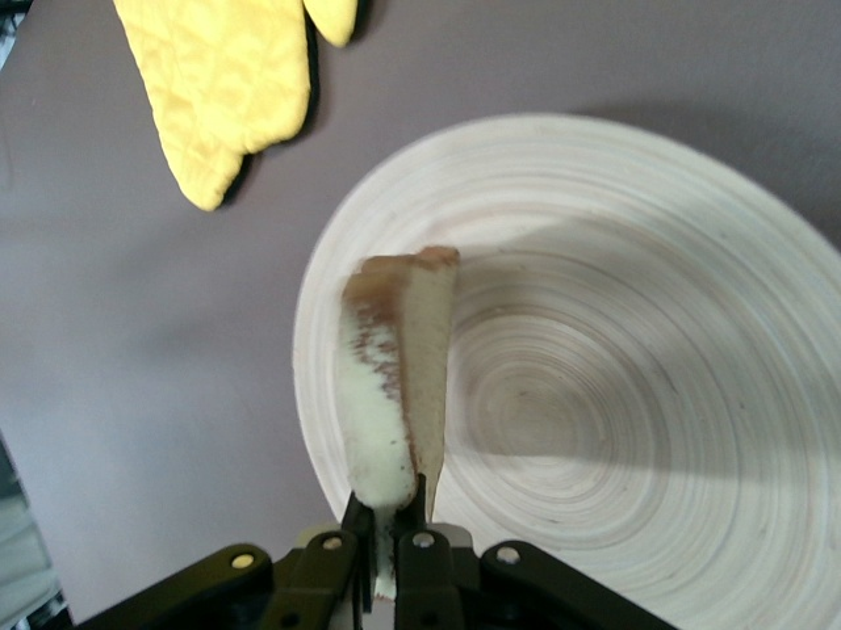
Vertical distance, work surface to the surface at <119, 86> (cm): 0.0
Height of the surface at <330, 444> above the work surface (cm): 3.7
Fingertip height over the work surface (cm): 12.8
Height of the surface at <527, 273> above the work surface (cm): 1.9
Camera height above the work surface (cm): 23.2
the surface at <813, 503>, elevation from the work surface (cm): 3.1
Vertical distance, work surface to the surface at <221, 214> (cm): 0.0
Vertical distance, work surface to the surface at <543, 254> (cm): 2.3
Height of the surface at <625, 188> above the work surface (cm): 3.6
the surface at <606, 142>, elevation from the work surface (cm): 4.1
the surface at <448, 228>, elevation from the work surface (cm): 3.1
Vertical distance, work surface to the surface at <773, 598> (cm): 2.9
